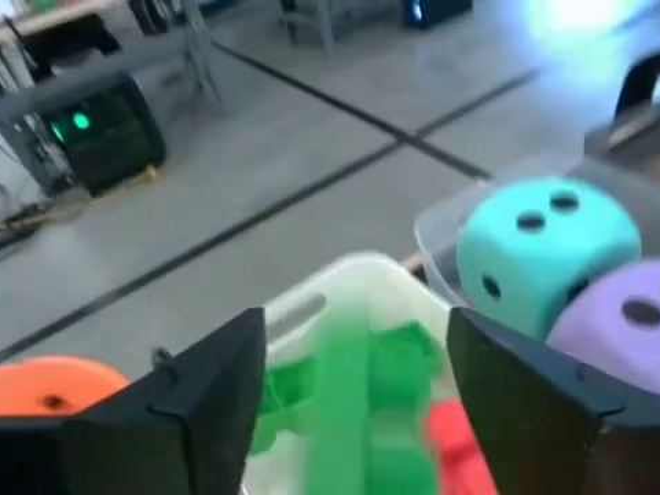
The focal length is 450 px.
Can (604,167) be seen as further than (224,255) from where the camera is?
No

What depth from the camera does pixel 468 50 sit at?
9.480ft

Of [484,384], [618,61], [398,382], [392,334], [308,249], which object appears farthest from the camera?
[618,61]

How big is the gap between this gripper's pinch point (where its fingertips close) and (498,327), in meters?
0.03

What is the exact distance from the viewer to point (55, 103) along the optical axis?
86.17 inches

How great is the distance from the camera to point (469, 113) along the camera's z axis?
7.523ft

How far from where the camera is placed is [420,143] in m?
2.18

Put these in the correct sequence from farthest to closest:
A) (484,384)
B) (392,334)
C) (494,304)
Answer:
(494,304)
(392,334)
(484,384)

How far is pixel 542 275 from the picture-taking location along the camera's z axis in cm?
24.2

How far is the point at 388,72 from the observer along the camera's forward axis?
9.518 feet

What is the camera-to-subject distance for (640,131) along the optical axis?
0.35m

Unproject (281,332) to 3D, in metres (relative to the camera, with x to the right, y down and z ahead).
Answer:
(-0.030, 0.052, 0.271)

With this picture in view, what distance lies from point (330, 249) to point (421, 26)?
2460 mm

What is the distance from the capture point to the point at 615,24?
2.72 metres

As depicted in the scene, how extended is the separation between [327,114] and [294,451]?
8.310 ft

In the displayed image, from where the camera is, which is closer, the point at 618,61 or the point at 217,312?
the point at 217,312

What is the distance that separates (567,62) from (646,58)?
2.37m

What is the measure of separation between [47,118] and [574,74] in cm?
272.3

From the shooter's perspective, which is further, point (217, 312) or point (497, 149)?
point (497, 149)

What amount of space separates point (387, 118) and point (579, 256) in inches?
91.27

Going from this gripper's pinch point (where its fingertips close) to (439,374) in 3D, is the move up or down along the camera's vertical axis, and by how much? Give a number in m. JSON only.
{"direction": "down", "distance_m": 0.047}

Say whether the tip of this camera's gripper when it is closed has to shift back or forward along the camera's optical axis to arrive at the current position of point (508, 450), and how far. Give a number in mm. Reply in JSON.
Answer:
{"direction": "back", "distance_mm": 29}

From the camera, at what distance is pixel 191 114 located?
3047 mm

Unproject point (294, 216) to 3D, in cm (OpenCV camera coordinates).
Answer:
(-15.4, -13.5, 194.9)

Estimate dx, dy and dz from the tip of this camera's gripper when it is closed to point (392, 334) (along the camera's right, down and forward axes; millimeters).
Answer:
(28, 30, 148)

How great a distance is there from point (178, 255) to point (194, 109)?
1.59m

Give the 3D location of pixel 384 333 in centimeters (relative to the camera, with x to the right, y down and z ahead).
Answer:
(3.2, 5.0, 26.2)
